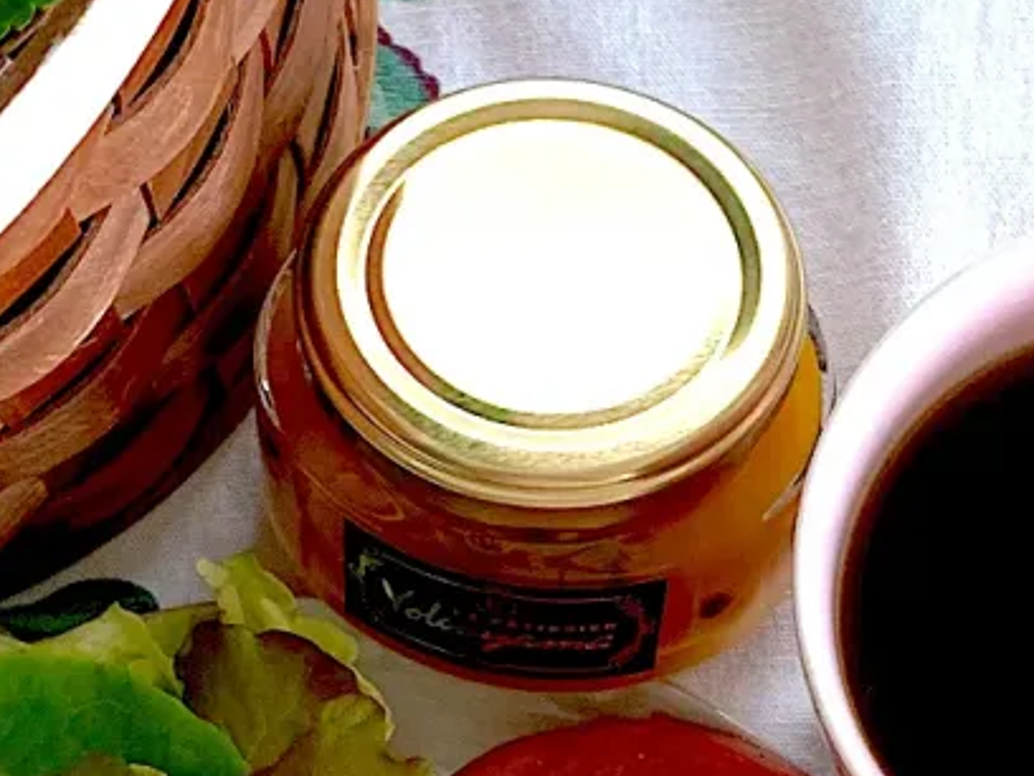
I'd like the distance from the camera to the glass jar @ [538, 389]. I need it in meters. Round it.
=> Depth: 0.58 m.
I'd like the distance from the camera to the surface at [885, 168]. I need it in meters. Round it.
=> Depth: 0.64 m.
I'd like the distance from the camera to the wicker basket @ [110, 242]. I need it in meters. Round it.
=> Depth: 0.53 m.
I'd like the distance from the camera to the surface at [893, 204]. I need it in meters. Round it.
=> Depth: 0.64 m.
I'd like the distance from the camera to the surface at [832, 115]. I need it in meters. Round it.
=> Depth: 0.64 m.
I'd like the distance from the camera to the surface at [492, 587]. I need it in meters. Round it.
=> Depth: 0.60 m.
